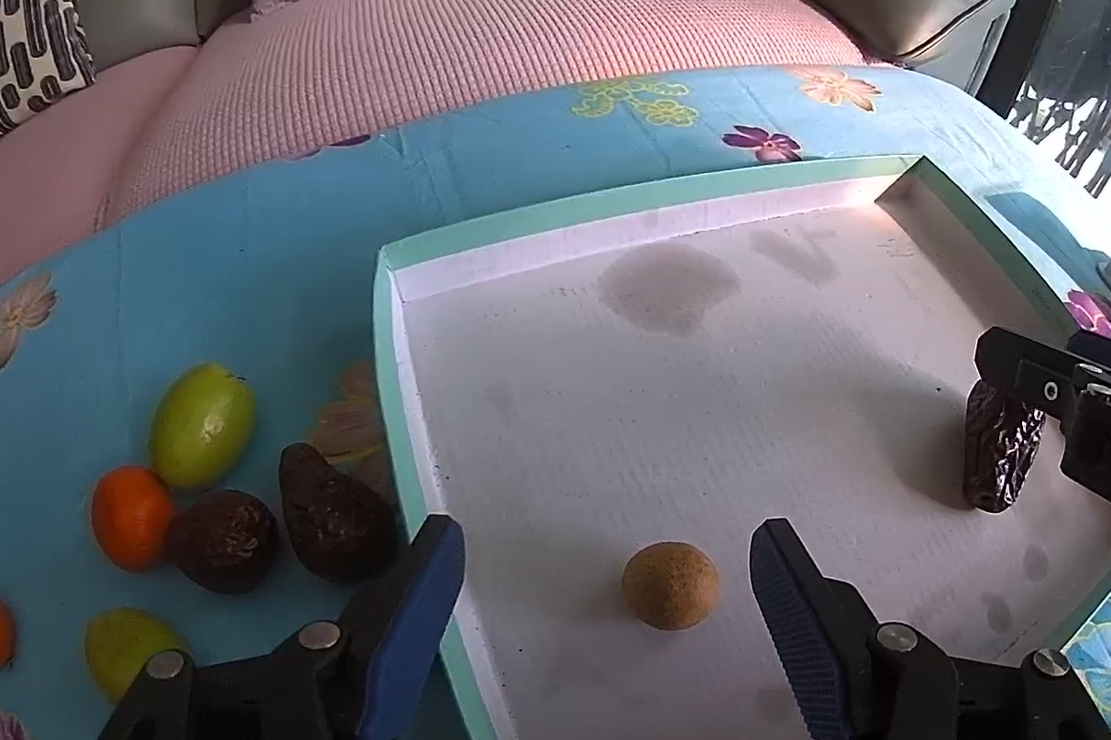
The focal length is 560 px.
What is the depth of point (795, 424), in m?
0.198
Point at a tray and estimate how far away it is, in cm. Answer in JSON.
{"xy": [610, 373], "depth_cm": 20.8}
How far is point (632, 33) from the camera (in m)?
0.398
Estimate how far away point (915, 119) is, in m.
0.353
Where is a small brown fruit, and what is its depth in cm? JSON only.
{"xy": [671, 580], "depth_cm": 14.3}
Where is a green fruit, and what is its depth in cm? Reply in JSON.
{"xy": [207, 410], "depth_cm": 16.4}
